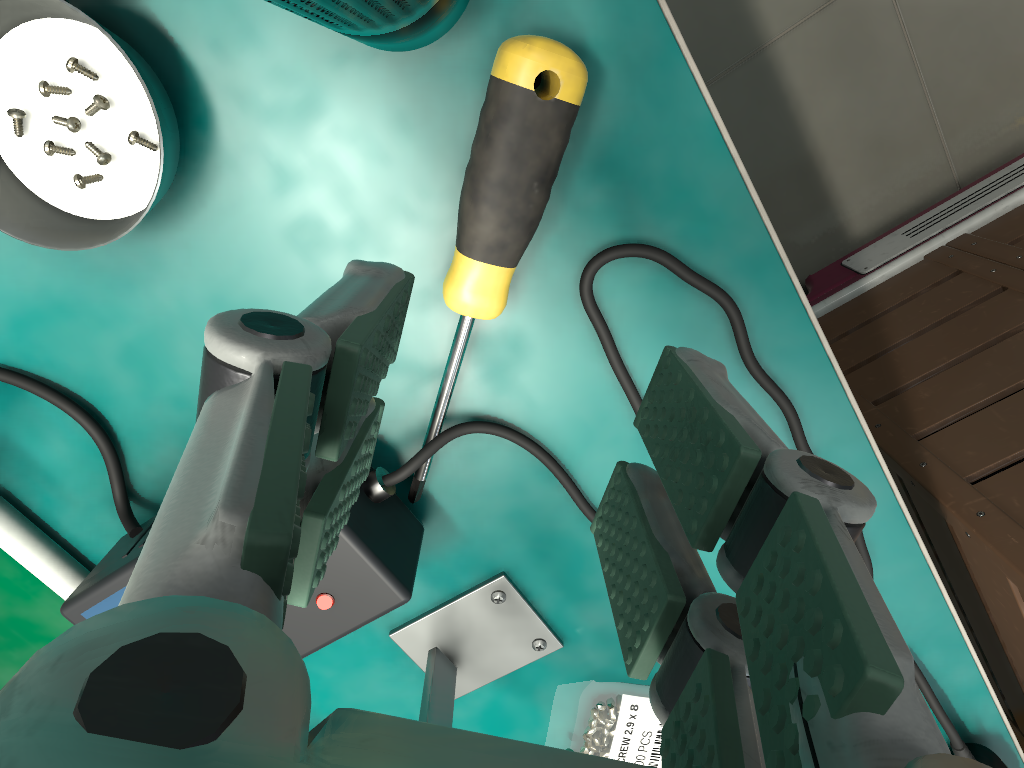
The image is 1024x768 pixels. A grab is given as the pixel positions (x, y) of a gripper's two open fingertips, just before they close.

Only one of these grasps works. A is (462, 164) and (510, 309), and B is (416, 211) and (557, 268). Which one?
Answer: B

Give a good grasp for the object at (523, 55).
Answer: [[405, 191], [623, 150]]

